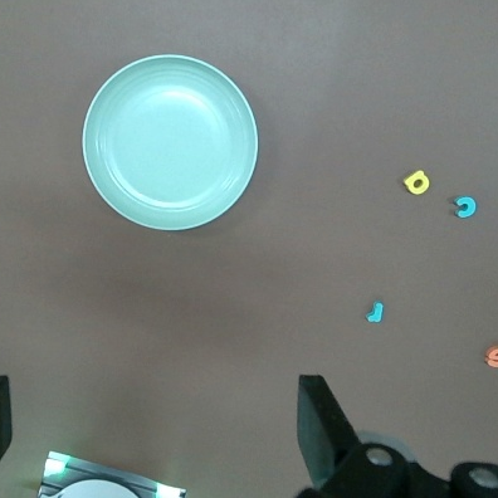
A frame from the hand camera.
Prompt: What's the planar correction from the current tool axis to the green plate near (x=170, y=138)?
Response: 0.9 cm left and 9.9 cm up

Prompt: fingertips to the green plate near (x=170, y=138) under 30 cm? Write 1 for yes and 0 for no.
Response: 0

